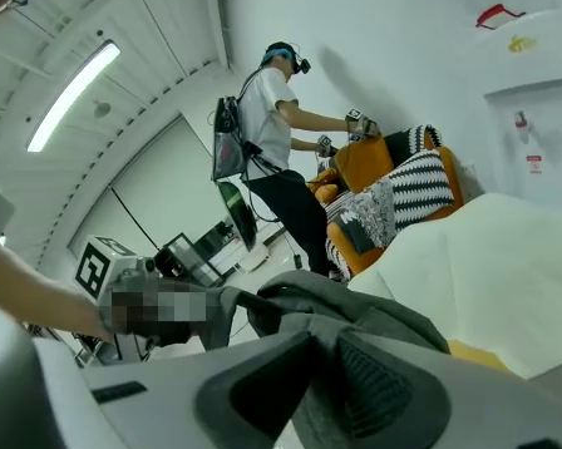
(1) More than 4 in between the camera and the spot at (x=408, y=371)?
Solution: Nope.
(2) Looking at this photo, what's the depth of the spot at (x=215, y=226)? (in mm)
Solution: Around 3280 mm.
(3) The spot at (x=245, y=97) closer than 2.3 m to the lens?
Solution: Yep.
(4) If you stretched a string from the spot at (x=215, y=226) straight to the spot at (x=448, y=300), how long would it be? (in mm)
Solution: Around 3329 mm.
